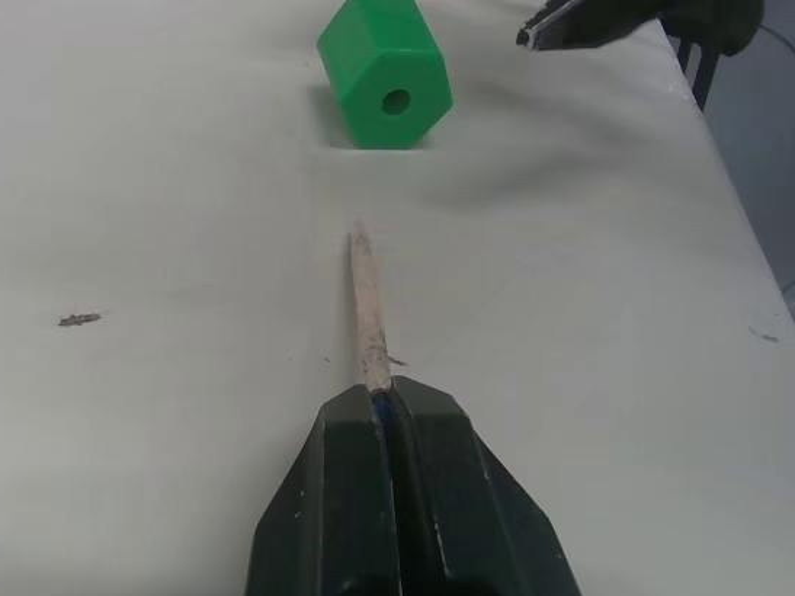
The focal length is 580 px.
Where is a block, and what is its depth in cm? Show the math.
Location: (384, 74)
Edge pixels: (331, 89), (440, 53)
Apparent size = √((440 - 331)² + (89 - 53)²) = 115 px
Actual size ≈ 2.8 cm
Distance from the camera = focal length · actual size / apparent size = 580 · 2.8 / 115 = 14.1 cm
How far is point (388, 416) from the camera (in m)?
0.082
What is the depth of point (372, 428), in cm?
7.4
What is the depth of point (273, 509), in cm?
6.8
